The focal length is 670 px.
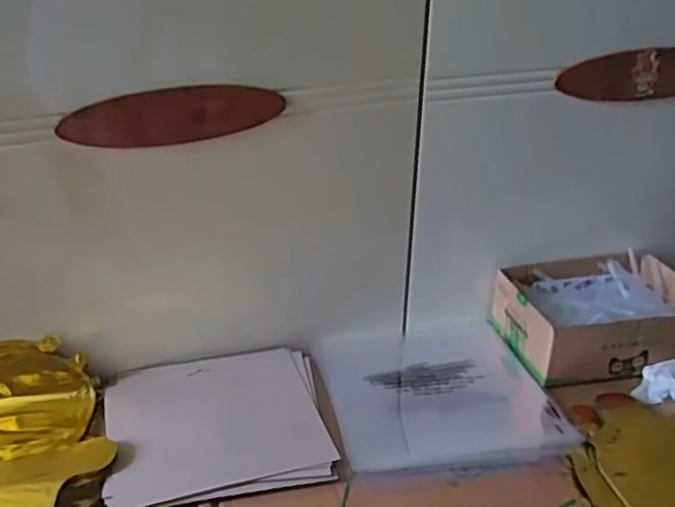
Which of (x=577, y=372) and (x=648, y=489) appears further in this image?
(x=577, y=372)

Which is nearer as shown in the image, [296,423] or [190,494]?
[190,494]

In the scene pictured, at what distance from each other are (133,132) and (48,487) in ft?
1.016

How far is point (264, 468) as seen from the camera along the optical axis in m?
0.589

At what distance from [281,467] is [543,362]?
0.930 feet

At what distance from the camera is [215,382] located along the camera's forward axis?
68.0 centimetres

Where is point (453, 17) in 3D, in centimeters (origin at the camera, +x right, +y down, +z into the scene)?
(18.9, -38.6, 113.1)

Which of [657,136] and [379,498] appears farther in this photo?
[657,136]

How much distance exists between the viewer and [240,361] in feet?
2.329

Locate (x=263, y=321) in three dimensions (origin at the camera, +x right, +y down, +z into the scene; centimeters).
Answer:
(-8.5, 7.7, 75.9)

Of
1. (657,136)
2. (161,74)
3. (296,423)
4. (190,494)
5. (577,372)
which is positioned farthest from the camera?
(161,74)

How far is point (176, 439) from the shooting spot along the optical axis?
0.613 meters

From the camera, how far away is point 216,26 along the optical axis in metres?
1.165

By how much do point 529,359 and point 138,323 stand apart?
41.2 centimetres

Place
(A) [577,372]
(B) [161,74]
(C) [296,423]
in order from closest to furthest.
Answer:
(C) [296,423] → (A) [577,372] → (B) [161,74]

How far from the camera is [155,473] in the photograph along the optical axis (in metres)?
0.576

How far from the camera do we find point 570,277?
0.763 metres

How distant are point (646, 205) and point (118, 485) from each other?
0.696m

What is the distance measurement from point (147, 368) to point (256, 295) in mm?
144

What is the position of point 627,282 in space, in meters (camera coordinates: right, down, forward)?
(0.316, 0.033, 0.766)

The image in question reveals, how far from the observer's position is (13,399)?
0.652 metres

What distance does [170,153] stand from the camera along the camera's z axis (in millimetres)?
701

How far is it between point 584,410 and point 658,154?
1.187ft
